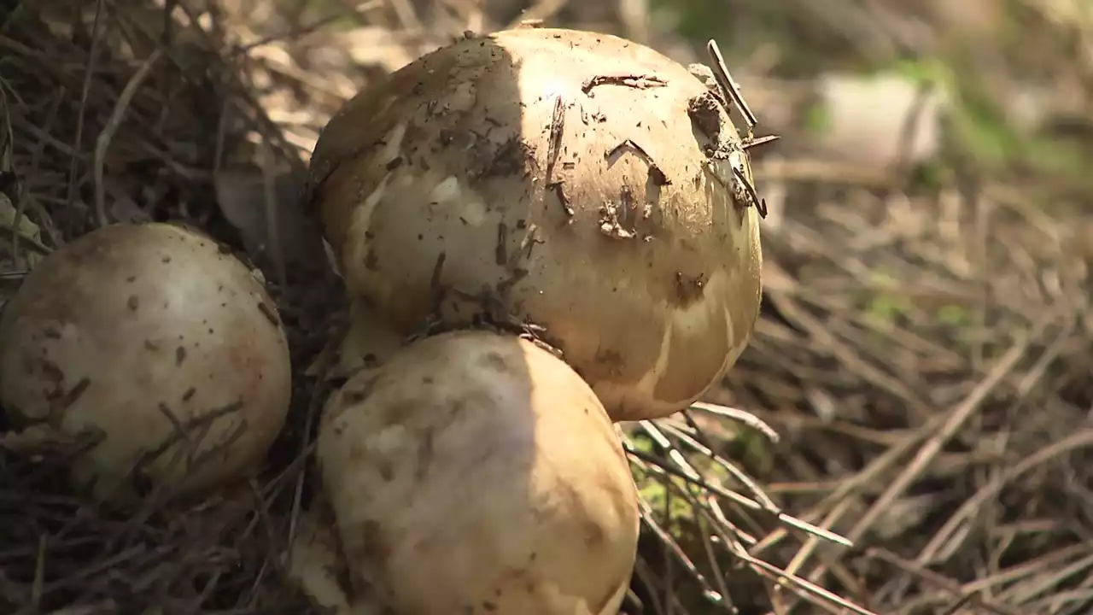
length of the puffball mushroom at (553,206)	3.1 inches.
